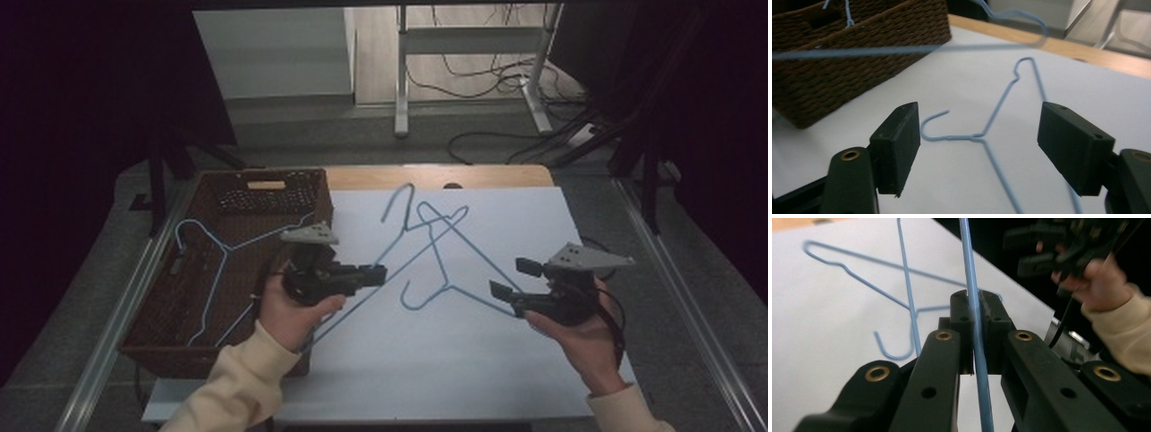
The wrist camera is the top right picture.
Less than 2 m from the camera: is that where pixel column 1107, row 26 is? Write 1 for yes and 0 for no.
1

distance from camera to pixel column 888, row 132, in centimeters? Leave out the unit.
7.2

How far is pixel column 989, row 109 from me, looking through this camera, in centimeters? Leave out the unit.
32.0

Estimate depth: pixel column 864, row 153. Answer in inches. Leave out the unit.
2.7

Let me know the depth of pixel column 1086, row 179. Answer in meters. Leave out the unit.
0.071

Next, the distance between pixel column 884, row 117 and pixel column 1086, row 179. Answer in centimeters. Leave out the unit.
31.6

